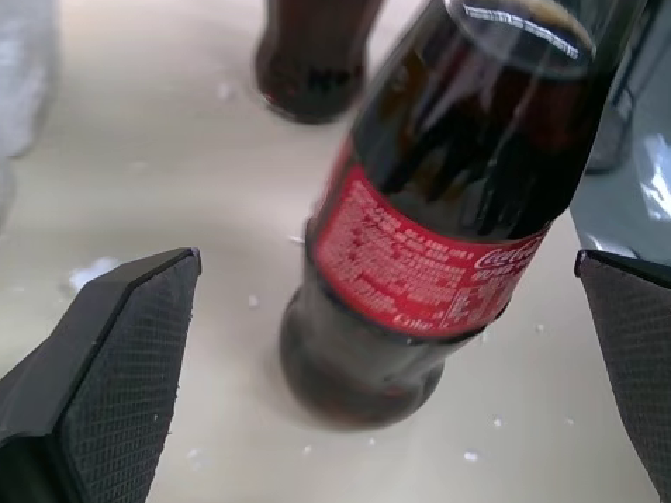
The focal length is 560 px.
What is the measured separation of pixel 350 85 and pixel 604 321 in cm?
18.7

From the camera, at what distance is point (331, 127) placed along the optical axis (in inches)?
10.50

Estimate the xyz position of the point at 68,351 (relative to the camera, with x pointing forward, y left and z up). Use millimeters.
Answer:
(66, 31, -12)

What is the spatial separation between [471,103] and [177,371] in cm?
6.6

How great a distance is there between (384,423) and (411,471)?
18 mm

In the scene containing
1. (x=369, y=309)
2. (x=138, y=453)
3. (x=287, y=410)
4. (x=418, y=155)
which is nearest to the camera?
(x=138, y=453)

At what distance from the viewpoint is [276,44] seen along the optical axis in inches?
9.35

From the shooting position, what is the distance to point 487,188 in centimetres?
9.7

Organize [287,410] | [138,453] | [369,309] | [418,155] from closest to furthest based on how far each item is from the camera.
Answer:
1. [138,453]
2. [418,155]
3. [369,309]
4. [287,410]

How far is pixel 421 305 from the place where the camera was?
11.7 cm

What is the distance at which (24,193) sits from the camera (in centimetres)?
20.7

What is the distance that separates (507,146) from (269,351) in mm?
124

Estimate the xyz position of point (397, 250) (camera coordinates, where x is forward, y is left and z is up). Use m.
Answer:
(0.109, -0.012, 0.000)

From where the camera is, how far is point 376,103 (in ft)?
0.344

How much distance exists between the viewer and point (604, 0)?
0.082 metres

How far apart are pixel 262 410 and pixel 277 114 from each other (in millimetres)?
144

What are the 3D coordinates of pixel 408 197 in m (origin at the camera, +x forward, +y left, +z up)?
(0.101, -0.013, 0.010)

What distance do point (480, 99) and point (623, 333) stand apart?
4.4 cm

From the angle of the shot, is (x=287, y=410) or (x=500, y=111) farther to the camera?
(x=287, y=410)

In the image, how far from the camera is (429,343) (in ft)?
0.420

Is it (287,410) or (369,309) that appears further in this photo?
(287,410)

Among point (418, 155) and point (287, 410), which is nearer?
point (418, 155)

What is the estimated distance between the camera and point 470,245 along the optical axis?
10.4cm
